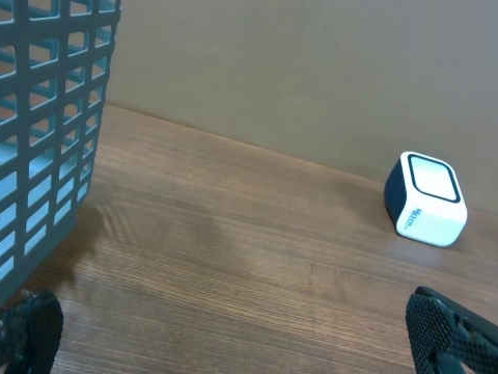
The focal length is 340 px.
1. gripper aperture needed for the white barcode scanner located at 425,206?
Close to 11.8 centimetres.
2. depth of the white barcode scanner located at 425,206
Close to 45.5 centimetres.
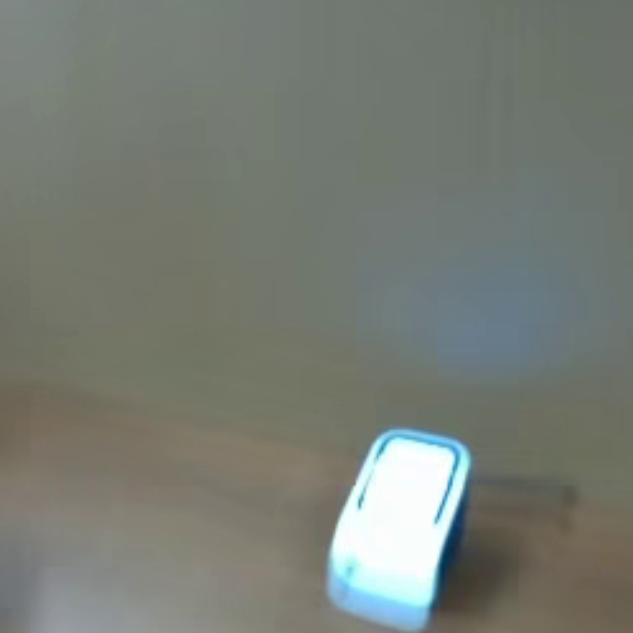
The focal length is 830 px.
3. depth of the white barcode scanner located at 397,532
Close to 66.8 centimetres.
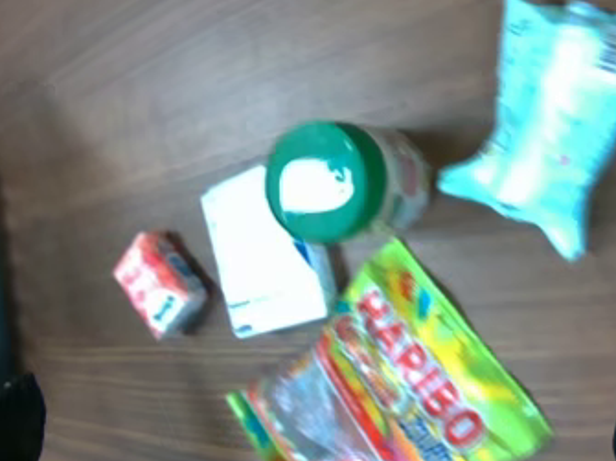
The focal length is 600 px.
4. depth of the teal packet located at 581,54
Close to 28.9 centimetres.
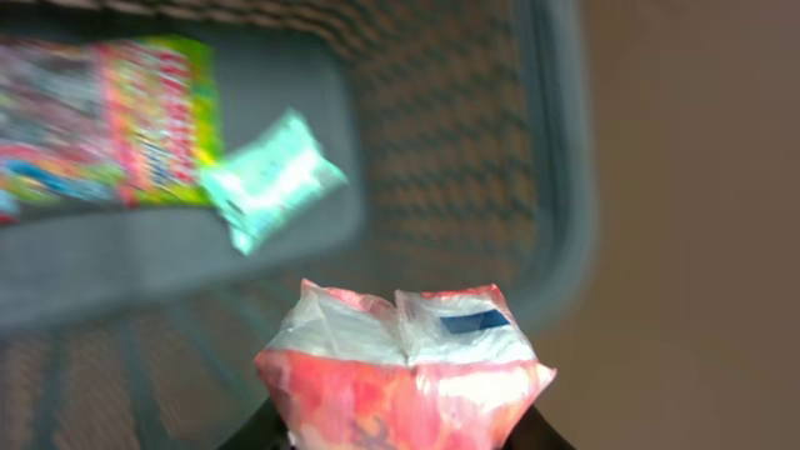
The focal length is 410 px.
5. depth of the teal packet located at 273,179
Close to 39.2 centimetres.
